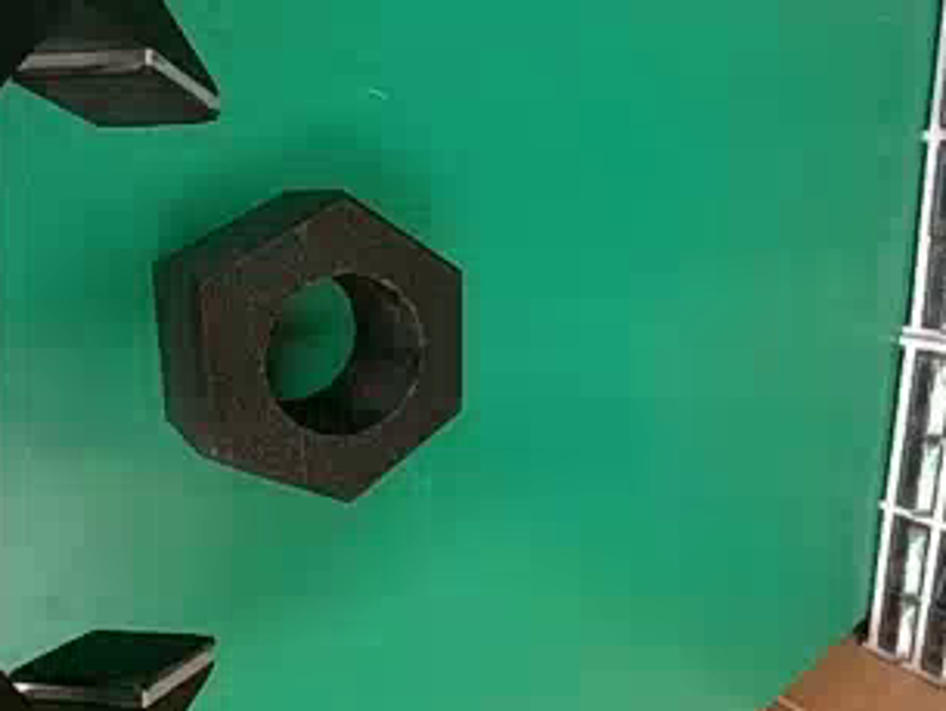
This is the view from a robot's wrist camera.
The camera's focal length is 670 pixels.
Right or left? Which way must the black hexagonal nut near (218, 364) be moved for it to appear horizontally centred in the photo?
right
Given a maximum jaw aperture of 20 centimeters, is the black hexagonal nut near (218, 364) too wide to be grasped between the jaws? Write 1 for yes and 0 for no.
0
